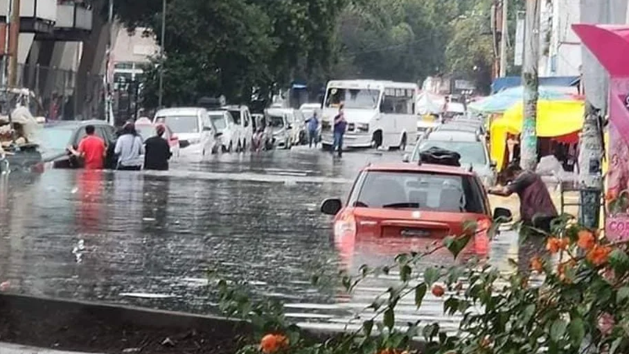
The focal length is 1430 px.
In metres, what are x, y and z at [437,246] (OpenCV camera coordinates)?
(0.49, 0.28, 5.76)

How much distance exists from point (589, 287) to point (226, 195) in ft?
80.1

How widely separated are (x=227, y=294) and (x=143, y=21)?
53.9 metres

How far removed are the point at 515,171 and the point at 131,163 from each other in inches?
595

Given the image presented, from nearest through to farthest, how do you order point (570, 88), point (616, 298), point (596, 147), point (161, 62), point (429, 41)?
1. point (616, 298)
2. point (596, 147)
3. point (570, 88)
4. point (161, 62)
5. point (429, 41)

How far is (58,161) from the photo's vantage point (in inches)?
1381

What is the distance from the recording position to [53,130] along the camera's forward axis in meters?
36.7

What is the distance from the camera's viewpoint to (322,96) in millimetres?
69267

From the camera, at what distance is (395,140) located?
193 feet

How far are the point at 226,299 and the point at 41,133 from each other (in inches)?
1221

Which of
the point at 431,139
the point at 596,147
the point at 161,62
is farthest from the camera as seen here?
the point at 161,62

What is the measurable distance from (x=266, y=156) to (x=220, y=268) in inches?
1451

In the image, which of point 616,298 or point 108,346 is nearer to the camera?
point 616,298

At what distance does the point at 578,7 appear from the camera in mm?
16972

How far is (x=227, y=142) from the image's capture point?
51.2 m

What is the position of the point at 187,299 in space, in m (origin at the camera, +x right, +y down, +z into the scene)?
(-1.18, 1.14, 13.23)

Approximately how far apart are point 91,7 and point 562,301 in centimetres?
5182

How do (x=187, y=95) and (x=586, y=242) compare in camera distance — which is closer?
(x=586, y=242)

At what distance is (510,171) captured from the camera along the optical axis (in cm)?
2548

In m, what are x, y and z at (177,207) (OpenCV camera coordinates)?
(-2.46, 0.55, 25.62)

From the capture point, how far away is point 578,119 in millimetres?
32198

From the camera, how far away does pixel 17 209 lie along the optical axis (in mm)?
23876

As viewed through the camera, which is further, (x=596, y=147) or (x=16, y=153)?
(x=16, y=153)
